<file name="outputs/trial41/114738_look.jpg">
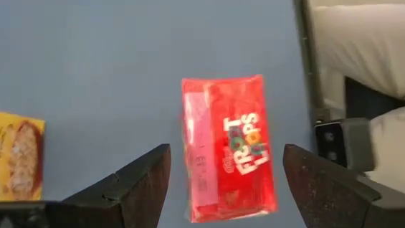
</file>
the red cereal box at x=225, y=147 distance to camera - 0.108 meters
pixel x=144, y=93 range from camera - 0.235 meters
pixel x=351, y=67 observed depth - 0.519 meters
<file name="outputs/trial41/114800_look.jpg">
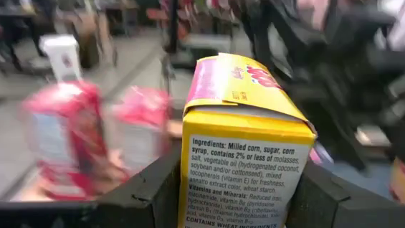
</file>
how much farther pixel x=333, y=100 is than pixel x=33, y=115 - 0.053 meters
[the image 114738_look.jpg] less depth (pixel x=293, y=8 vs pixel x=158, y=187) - Pixel x=158, y=187
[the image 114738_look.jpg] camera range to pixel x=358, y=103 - 0.536 meters
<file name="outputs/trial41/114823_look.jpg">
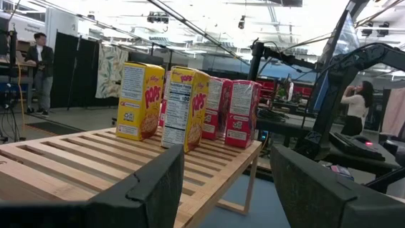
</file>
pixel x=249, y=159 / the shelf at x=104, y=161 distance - 0.231 meters
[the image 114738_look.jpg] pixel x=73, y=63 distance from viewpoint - 0.234 meters
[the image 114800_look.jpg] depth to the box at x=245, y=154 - 0.072 meters
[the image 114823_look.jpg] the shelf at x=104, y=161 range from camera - 0.269 meters
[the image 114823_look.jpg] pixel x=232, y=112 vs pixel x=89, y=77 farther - Pixel x=89, y=77
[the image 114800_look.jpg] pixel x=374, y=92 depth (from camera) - 0.285 meters
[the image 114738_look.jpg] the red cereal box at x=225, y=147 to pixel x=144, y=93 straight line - 0.150 meters
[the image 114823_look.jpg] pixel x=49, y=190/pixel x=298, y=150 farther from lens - Pixel x=298, y=150
